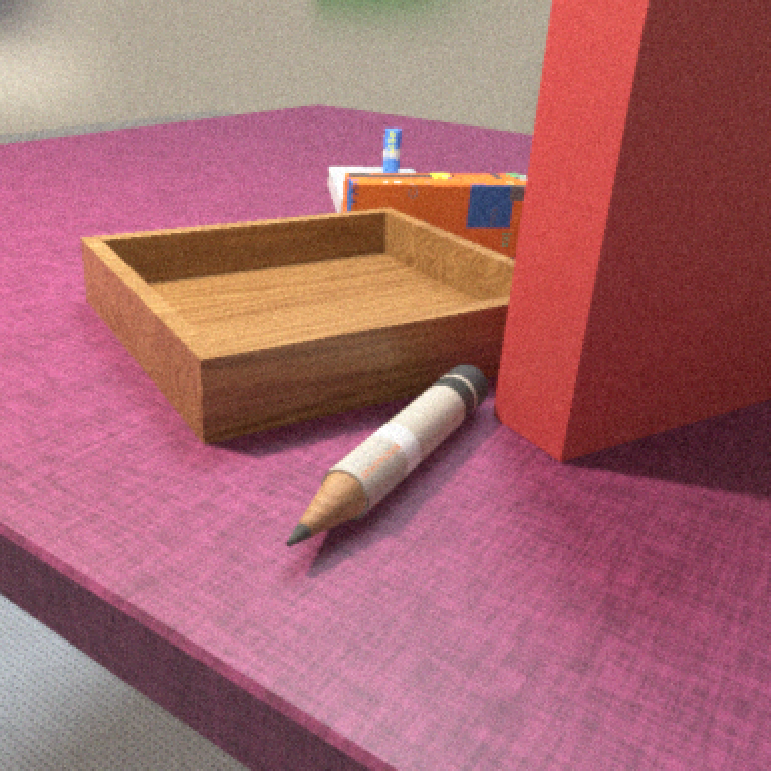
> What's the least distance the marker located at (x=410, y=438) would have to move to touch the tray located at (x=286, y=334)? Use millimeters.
8 mm
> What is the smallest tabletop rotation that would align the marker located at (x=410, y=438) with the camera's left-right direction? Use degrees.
61 degrees
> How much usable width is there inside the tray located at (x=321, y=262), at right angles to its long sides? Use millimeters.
142 mm
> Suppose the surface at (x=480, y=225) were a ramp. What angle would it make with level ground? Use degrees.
90 degrees
